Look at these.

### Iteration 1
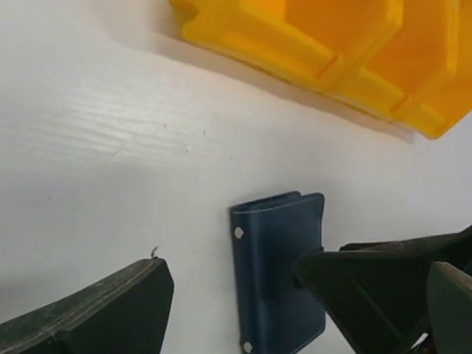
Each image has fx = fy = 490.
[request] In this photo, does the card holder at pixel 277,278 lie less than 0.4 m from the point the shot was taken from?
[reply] Yes
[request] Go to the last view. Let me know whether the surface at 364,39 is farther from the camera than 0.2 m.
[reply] Yes
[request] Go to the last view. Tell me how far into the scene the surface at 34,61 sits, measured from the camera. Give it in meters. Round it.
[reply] It's 0.21 m away.

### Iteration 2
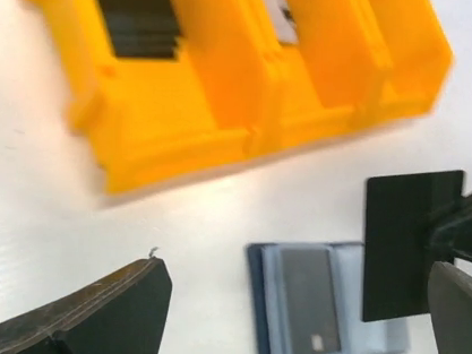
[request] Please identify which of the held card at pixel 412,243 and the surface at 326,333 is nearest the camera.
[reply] That would be the held card at pixel 412,243.
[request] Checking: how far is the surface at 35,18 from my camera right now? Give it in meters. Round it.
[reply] That's 0.35 m.
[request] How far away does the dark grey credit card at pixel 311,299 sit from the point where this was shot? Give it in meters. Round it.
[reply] About 0.38 m.

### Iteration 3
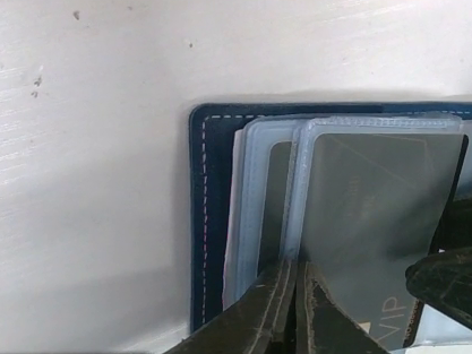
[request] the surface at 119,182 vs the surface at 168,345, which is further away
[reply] The surface at 168,345 is the more distant one.

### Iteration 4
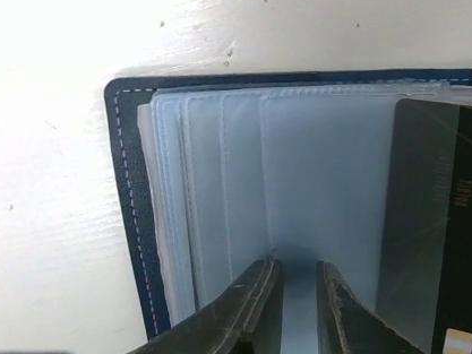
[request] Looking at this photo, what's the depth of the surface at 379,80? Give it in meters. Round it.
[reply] Somewhere near 0.14 m.
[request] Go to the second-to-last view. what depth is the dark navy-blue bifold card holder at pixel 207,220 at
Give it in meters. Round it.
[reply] 0.14 m from the camera.
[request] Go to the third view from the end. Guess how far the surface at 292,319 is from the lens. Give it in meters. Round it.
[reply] Looks like 0.37 m.

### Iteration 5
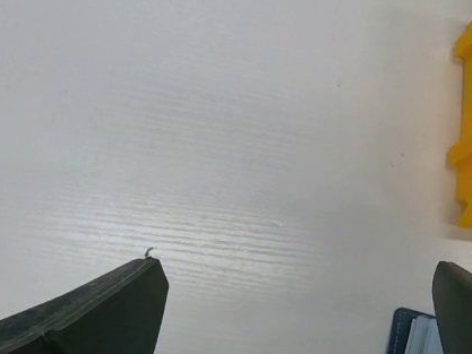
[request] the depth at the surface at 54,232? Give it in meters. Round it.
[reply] The camera is 0.32 m from the surface at 54,232.
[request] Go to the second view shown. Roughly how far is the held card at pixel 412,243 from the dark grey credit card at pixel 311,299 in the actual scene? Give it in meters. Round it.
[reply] I'd say 0.15 m.
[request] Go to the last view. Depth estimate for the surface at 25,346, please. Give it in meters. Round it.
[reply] It's roughly 0.09 m from the lens.
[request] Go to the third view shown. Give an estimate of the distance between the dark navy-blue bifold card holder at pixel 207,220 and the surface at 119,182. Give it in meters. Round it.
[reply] Roughly 0.03 m in a straight line.
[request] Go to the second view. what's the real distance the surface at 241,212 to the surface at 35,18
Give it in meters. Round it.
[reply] ~0.19 m
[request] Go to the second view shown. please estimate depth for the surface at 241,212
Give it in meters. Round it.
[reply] Close to 0.38 m.
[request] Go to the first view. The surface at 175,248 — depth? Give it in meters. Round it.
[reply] Depth: 0.26 m.
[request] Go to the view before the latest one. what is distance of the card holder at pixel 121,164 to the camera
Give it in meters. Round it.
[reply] Depth: 0.15 m.
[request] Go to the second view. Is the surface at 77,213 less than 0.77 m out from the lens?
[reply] Yes
